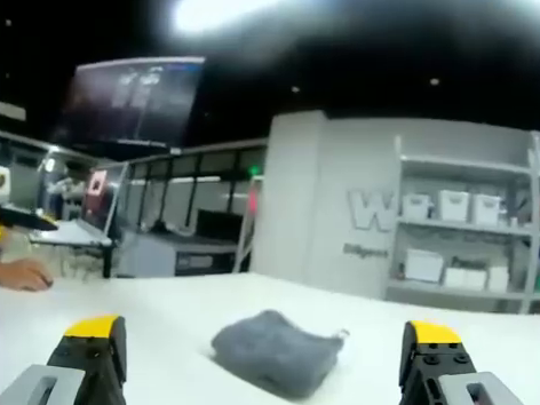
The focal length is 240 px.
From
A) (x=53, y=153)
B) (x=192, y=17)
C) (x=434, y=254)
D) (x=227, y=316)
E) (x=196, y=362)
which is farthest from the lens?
(x=53, y=153)

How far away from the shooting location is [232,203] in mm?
4045

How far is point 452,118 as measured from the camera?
7.429 ft

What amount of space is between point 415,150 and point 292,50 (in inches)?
71.98

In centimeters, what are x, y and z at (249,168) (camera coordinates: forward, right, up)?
(399.6, -32.7, 55.9)

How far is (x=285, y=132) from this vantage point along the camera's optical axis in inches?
122.03

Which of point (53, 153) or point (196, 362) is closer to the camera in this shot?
point (196, 362)

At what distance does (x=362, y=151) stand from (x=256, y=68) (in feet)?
5.473

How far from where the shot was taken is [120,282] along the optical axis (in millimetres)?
674

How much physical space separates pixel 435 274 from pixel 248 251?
2214 millimetres

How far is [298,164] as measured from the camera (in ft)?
9.704

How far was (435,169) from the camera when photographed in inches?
77.94

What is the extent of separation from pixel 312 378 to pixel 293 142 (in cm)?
292.9

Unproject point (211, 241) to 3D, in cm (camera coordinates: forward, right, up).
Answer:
(291.4, -72.4, -48.7)

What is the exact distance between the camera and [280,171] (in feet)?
9.977

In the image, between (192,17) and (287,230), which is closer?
(192,17)

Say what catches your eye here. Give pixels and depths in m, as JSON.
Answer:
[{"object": "towel", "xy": [278, 351], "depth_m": 0.343}]

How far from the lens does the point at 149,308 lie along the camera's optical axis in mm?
531
